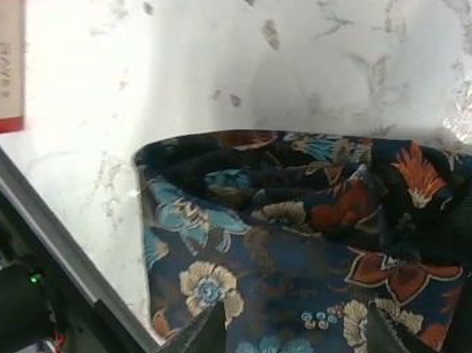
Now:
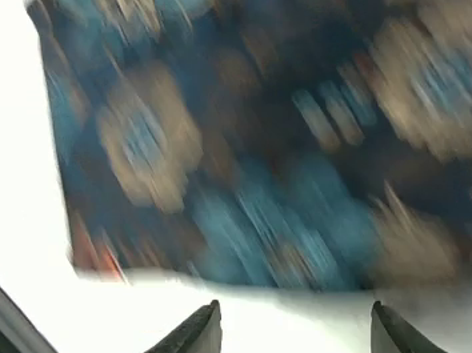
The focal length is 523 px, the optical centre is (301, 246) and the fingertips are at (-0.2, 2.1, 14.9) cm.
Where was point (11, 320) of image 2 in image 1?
[114, 298]
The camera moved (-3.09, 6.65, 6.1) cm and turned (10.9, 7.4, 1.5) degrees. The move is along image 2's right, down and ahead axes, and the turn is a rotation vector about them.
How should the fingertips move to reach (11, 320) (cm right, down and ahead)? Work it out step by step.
In image 1: (114, 298)
Lens distortion: small
Without the rotation = (114, 298) rotated by (-10.9, -7.4, -1.5) degrees = (27, 415)
Disparity in y = 415 - 320 = 95 px
Pixels from centre = 415 - 246 = 169 px
Depth = (focal length * move down - pixels from centre * move ahead) / disparity = (523 * 6.65 - 169 * 6.1) / 95 = (3477.95 - 1030.9) / 95 = 2447.05 / 95 = 25.8 cm
Right of the camera: about -14.5 cm
Down from the camera: about 3.7 cm
From the fingertips = (right, down, depth) - fingertips = (-14.5, 3.7, 25.8) - (-0.2, 2.1, 14.9) = (-14.3, 1.6, 10.9) cm
Would the fingertips close on that exact spot? no
